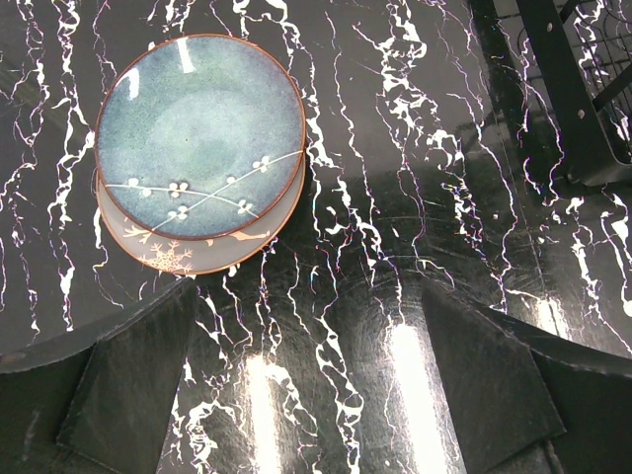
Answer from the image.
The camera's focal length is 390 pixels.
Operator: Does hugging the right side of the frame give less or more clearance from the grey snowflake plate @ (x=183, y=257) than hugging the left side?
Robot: more
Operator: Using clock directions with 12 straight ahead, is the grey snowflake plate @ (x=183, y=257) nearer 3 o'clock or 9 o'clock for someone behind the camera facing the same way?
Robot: 9 o'clock
